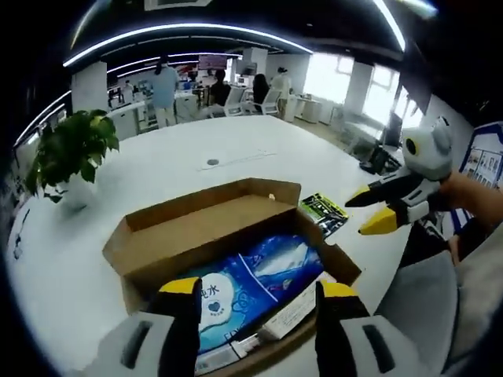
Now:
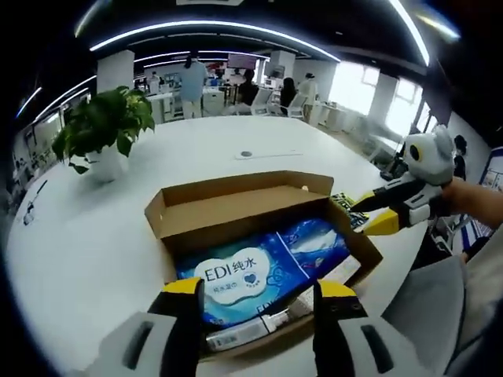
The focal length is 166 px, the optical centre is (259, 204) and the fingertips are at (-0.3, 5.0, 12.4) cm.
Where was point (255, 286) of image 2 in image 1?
[220, 314]
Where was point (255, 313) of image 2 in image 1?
[223, 341]
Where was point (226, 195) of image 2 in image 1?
[192, 213]
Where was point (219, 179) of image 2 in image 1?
[182, 197]
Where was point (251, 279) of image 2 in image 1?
[215, 307]
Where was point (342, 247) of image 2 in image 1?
[314, 263]
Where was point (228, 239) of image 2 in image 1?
[190, 266]
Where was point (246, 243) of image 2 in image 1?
[208, 269]
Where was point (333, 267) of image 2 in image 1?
[304, 287]
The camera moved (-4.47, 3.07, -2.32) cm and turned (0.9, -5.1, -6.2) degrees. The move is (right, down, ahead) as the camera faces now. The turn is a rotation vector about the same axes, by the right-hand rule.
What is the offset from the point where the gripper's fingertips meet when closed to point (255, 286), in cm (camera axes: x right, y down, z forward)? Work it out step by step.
In image 1: (220, 314)
Lens distortion: too large to triangulate
Depth ≈ 20.4 cm
Right of the camera ≈ -0.5 cm
Down from the camera ≈ 10.9 cm
Offset = (right, down, depth) − fingertips = (-0.5, 10.9, 20.4) − (-0.3, 5.0, 12.4) = (-0.2, 5.9, 8.0) cm
Would the fingertips close on that exact spot? no
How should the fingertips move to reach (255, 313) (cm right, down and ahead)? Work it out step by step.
In image 1: (223, 341)
Lens distortion: too large to triangulate
Depth ≈ 18.1 cm
Right of the camera ≈ -0.6 cm
Down from the camera ≈ 14.1 cm
Offset = (right, down, depth) − fingertips = (-0.6, 14.1, 18.1) − (-0.3, 5.0, 12.4) = (-0.3, 9.1, 5.7) cm
Would the fingertips close on that exact spot? no
